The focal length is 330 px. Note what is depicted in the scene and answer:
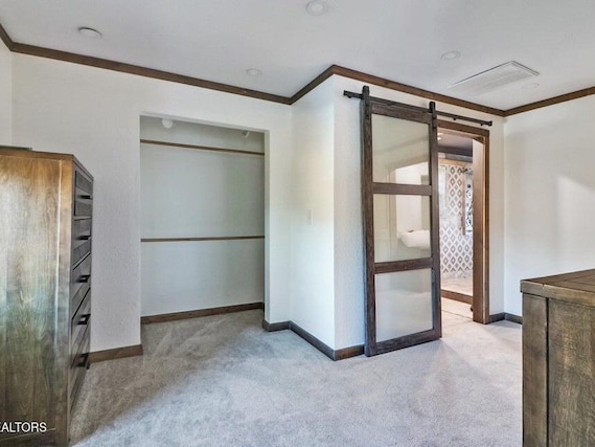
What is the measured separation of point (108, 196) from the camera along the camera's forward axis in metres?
2.66

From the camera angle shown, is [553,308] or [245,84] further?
[245,84]

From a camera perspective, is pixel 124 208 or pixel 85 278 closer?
pixel 85 278

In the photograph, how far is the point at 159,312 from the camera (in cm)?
378

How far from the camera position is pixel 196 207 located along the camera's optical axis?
4025 mm

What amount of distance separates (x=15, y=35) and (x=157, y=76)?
3.12 ft

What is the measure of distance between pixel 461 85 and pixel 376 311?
2.25 m

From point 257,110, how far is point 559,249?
3448 millimetres

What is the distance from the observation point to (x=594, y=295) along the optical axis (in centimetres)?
91

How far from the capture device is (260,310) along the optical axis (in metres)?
4.29

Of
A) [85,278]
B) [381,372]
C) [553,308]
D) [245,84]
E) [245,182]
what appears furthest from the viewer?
[245,182]

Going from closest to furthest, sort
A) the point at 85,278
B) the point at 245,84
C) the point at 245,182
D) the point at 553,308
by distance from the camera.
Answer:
the point at 553,308 → the point at 85,278 → the point at 245,84 → the point at 245,182

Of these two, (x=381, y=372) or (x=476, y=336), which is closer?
(x=381, y=372)

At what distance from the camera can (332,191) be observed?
2.82 metres

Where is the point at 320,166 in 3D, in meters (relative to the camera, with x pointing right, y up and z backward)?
(0.21, 0.51, -2.98)

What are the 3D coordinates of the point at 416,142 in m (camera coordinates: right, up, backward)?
(1.15, 0.78, -3.21)

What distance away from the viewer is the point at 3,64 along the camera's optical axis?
7.38 feet

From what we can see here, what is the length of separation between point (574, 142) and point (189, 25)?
12.3ft

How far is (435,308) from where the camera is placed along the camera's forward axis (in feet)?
10.7

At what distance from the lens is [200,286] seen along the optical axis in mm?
4026

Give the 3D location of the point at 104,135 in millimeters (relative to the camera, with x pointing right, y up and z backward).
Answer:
(-1584, 718, -2636)

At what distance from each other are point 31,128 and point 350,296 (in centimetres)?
286

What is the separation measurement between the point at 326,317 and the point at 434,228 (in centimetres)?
139
